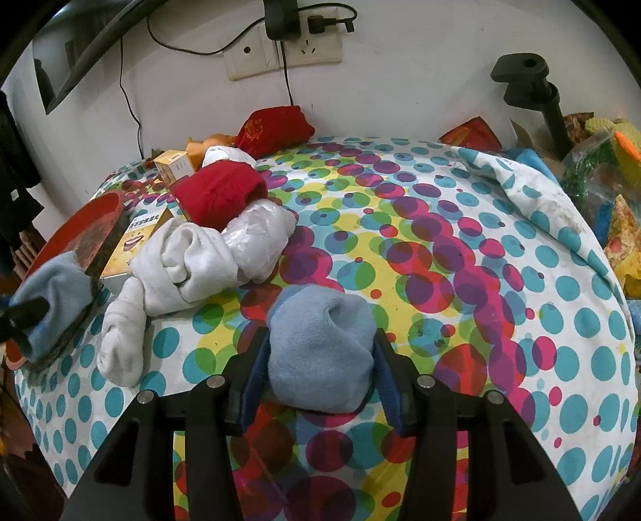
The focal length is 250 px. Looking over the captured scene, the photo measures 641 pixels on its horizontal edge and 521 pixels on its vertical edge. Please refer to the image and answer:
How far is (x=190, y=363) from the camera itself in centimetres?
12.9

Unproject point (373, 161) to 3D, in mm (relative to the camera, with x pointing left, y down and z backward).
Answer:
(-60, -124, -254)

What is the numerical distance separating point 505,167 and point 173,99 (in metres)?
0.49

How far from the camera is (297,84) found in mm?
265

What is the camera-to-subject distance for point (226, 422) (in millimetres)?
61

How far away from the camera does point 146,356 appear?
0.440 ft

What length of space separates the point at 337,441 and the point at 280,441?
0.03 metres

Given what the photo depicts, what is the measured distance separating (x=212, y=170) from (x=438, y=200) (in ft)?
0.65

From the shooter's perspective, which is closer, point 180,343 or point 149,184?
point 180,343

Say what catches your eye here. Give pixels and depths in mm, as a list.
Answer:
- tabletop (461, 261): 151 mm

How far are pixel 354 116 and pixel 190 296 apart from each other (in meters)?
0.30

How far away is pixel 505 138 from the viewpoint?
0.24 metres

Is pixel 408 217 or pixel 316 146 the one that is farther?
pixel 316 146

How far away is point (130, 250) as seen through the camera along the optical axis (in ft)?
0.54

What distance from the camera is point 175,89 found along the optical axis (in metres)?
0.28

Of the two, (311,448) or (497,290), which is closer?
(311,448)

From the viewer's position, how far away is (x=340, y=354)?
9.6 cm

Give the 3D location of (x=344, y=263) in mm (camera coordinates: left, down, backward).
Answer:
(-16, -6, -164)
